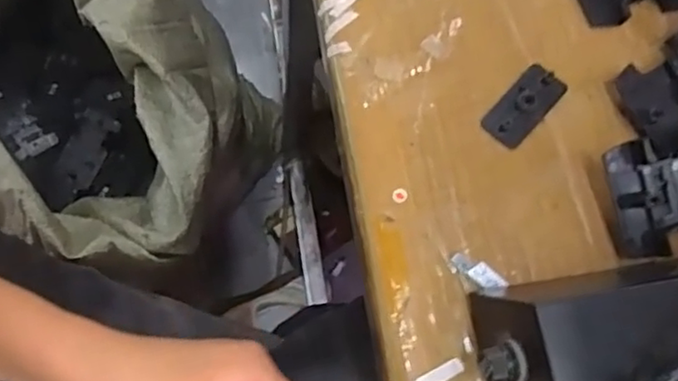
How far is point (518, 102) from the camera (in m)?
0.29
